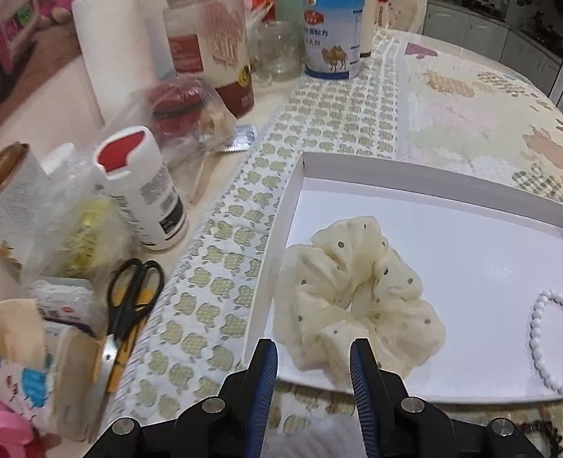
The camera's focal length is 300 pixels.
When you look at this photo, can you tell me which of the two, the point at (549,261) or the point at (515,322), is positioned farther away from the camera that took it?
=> point at (549,261)
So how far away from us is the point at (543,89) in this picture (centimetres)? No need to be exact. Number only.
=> 153
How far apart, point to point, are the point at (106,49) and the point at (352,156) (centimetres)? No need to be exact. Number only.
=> 30
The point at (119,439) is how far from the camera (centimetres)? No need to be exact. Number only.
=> 6
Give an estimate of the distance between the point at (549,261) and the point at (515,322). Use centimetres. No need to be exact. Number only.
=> 10
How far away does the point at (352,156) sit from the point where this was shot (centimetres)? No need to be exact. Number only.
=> 28
